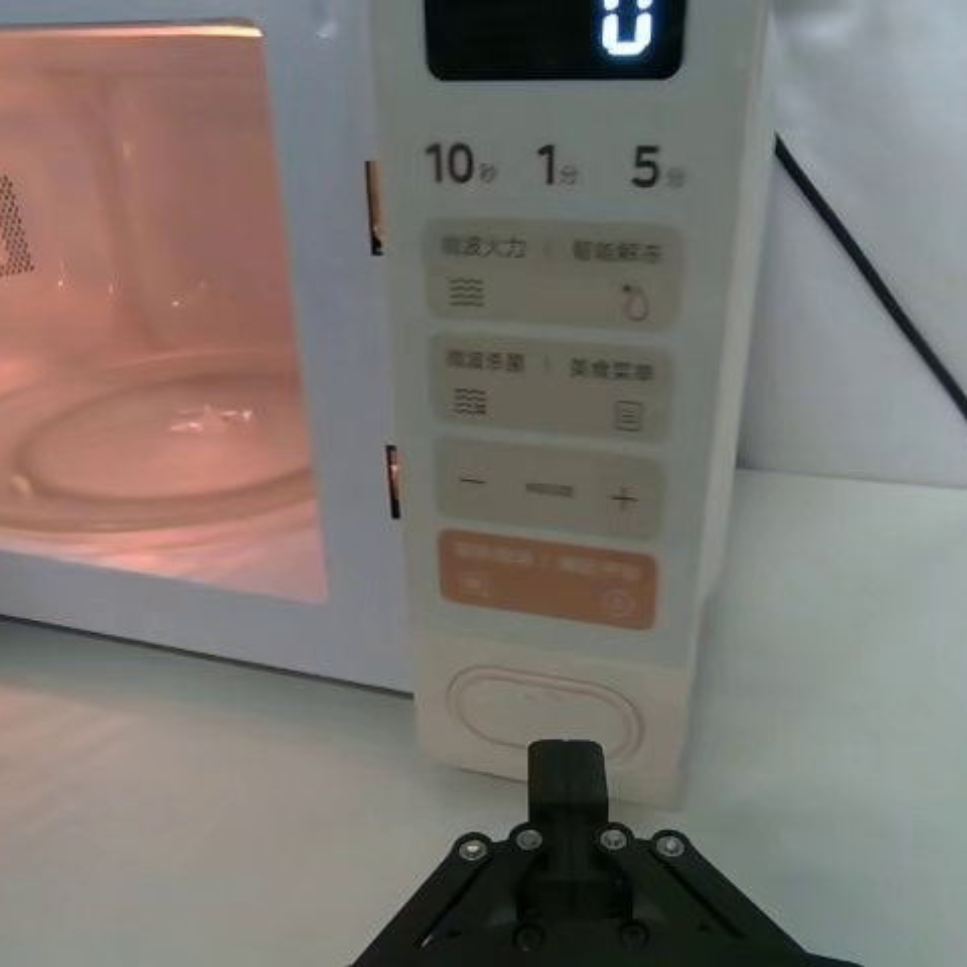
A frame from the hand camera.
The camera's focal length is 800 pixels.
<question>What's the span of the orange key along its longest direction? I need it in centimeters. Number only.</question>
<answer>5.9</answer>
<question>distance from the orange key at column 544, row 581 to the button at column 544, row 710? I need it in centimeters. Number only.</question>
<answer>4.5</answer>
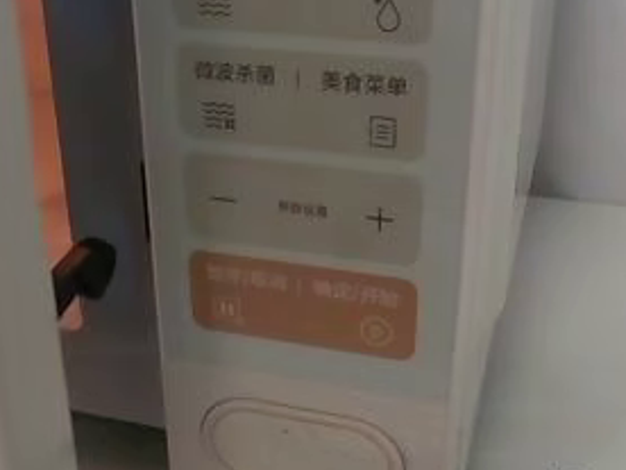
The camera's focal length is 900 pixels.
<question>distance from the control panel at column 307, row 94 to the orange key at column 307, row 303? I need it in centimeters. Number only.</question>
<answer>5.4</answer>
